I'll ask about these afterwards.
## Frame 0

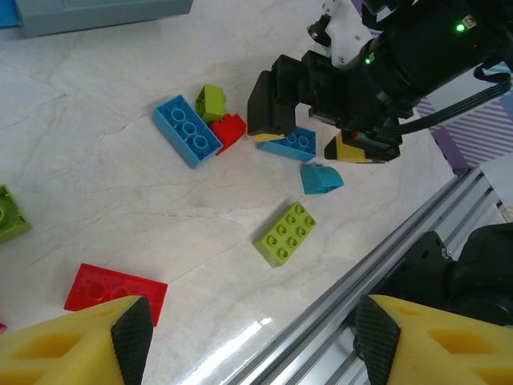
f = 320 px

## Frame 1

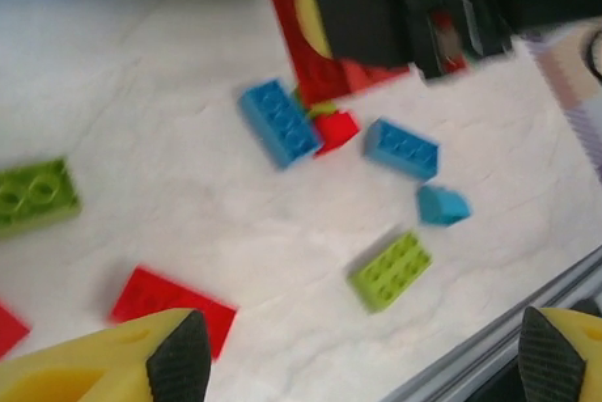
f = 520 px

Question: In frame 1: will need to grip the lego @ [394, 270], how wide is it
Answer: Approximately 31 mm

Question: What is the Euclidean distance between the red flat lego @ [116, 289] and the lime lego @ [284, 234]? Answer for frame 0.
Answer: Approximately 154 mm

